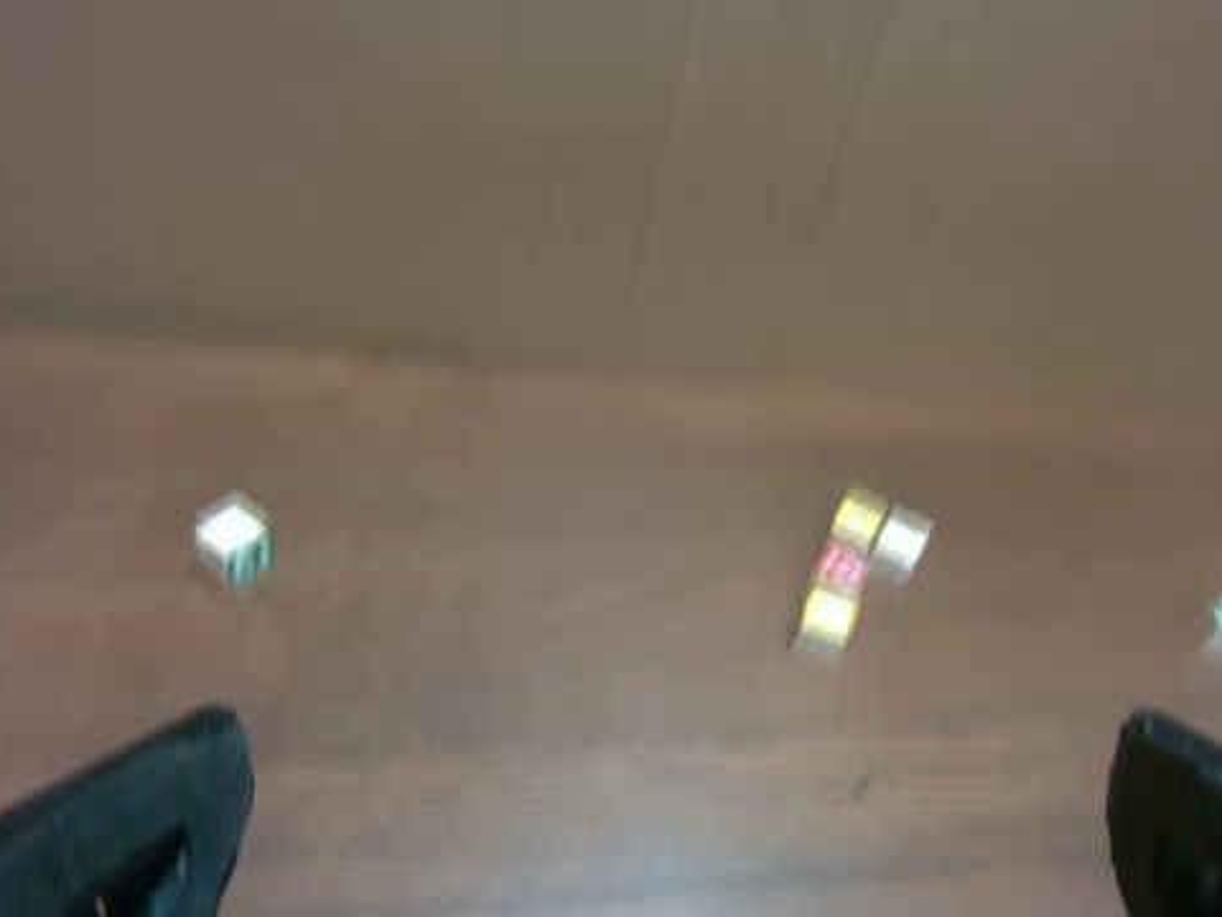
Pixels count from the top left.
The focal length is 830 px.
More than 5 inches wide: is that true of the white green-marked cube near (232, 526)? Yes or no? no
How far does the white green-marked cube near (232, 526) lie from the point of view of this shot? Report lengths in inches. 19.2 inches, roughly.
